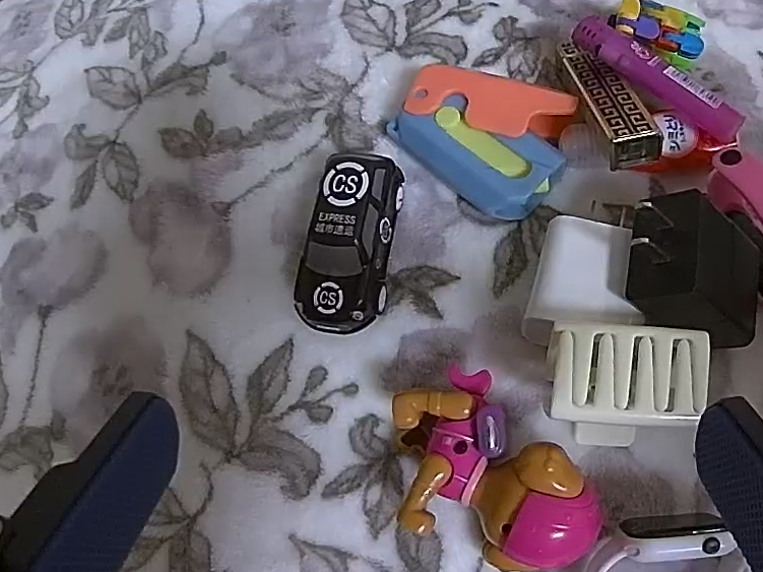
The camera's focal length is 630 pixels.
Guess the length of the black toy car. Reply in plain English.
Answer:
I'd put the black toy car at 0.067 m.
Across, is the black toy car bigger than 0.05 m?
Answer:
no
